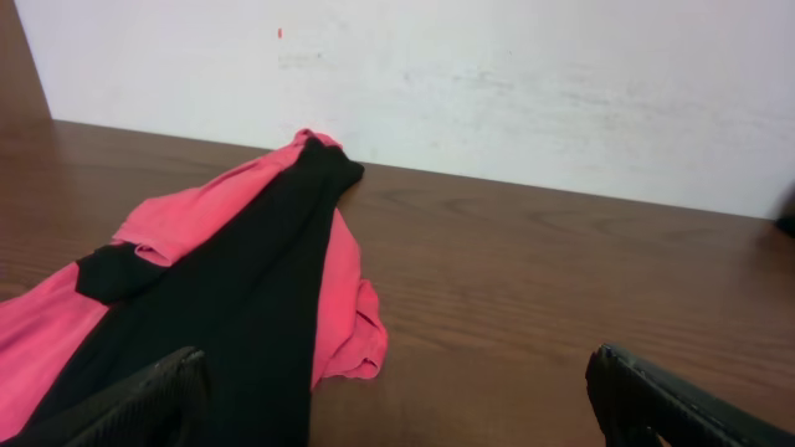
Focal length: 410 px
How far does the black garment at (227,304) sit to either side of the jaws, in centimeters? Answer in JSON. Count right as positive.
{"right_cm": -12.9}

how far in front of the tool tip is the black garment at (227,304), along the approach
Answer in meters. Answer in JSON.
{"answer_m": 0.174}

